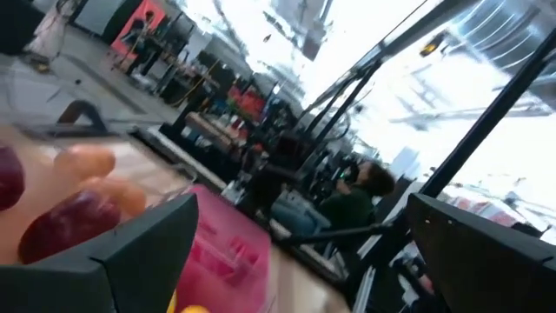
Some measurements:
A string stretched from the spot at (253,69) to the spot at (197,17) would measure 1.3m.
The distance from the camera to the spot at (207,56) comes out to 5.1m.
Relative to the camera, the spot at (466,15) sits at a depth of 2.2m.
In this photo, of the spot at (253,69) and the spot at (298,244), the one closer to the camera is the spot at (298,244).
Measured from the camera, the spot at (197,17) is 5.0m away.
